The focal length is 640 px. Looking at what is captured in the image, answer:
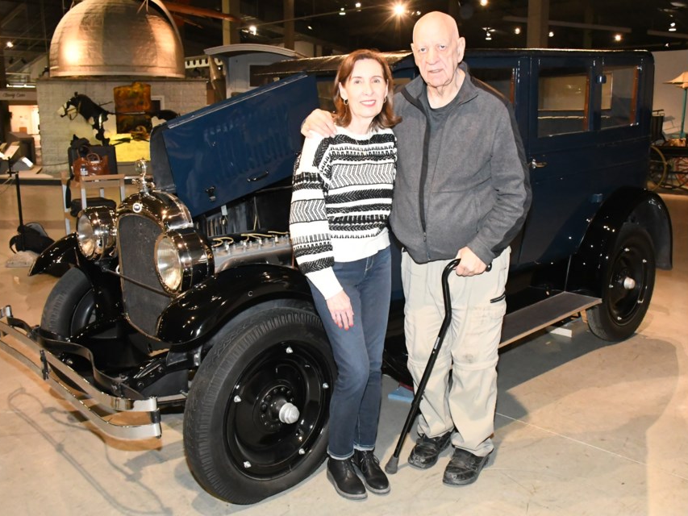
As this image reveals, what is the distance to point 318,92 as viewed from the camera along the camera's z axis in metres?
3.18

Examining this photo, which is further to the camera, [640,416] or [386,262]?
[640,416]

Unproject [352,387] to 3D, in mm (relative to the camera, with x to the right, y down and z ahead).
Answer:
(30, 480, 2387)

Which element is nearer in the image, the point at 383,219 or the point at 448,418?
the point at 383,219

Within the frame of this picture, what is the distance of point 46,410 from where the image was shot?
136 inches

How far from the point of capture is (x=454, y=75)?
94.9 inches

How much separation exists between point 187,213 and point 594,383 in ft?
8.37

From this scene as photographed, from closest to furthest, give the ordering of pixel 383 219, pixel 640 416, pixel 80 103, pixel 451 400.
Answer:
pixel 383 219 < pixel 451 400 < pixel 640 416 < pixel 80 103

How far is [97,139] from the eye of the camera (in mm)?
14559

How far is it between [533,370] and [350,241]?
2.15 meters

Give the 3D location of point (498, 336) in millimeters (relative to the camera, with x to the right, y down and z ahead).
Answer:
(648, 329, 2703)

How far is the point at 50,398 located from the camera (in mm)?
3613

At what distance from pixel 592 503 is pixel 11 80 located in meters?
36.3

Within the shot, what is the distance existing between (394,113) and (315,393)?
121cm

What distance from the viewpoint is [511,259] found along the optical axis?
3.55 meters

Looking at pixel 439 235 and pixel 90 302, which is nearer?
pixel 439 235

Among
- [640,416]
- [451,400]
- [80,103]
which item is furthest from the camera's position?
[80,103]

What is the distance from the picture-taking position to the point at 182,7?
46.6 ft

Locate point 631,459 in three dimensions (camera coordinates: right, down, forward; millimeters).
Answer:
(1305, 916, 2936)

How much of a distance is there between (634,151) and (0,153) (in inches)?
627

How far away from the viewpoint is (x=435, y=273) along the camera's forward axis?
105 inches

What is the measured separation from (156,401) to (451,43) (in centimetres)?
169

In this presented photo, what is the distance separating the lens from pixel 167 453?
3035 mm
